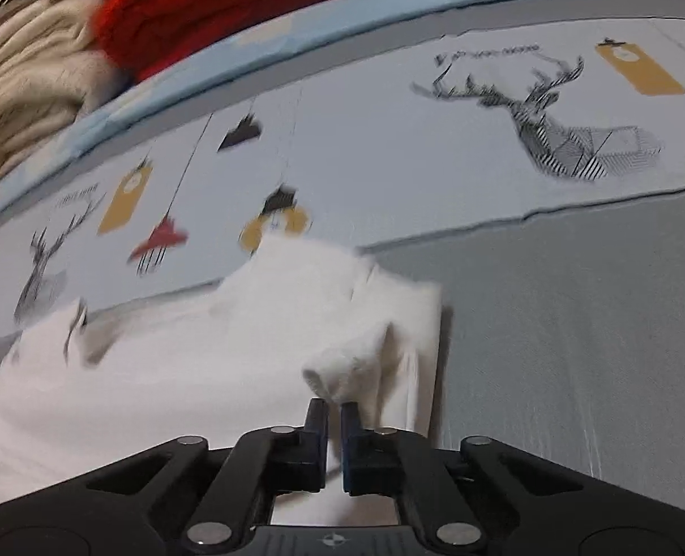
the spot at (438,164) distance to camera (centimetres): 31.2
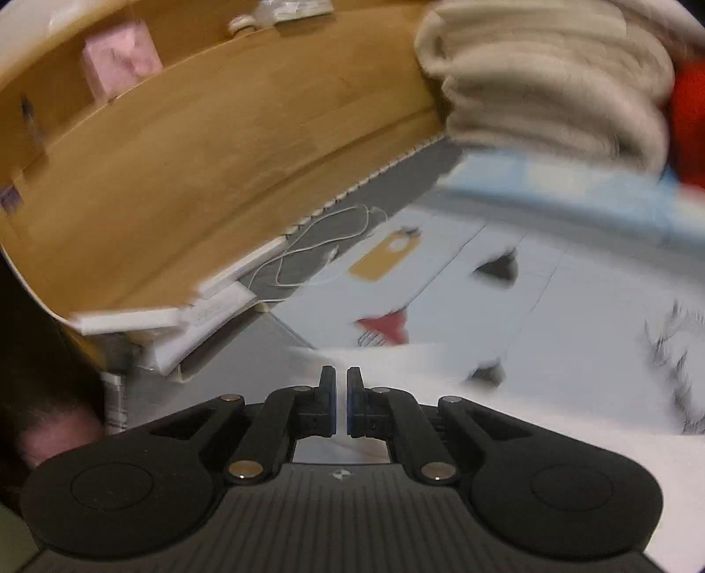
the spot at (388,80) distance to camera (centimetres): 64.9
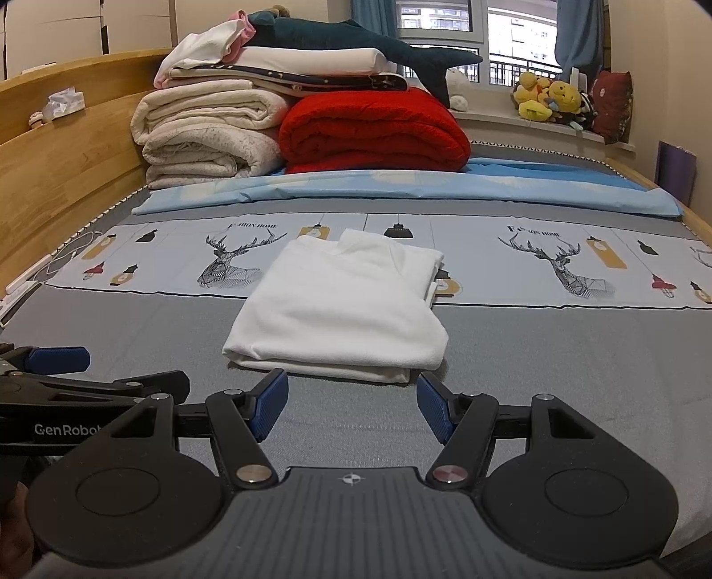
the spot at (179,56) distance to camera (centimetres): 84.6
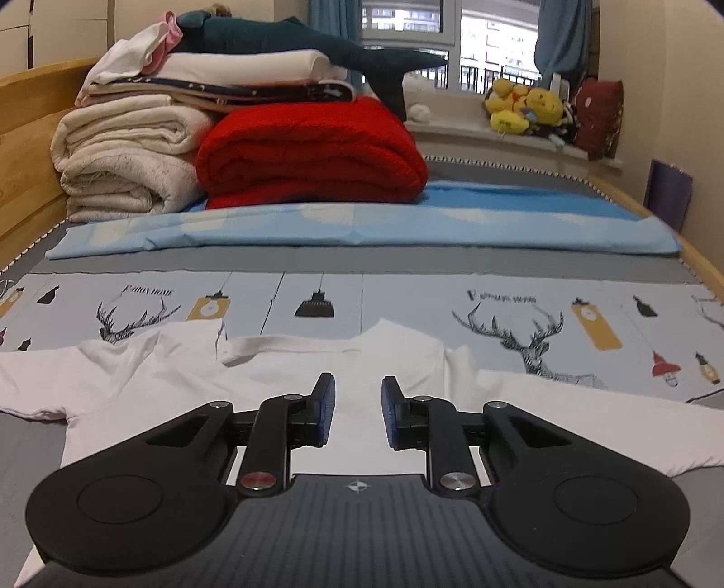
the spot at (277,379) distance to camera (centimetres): 37.5
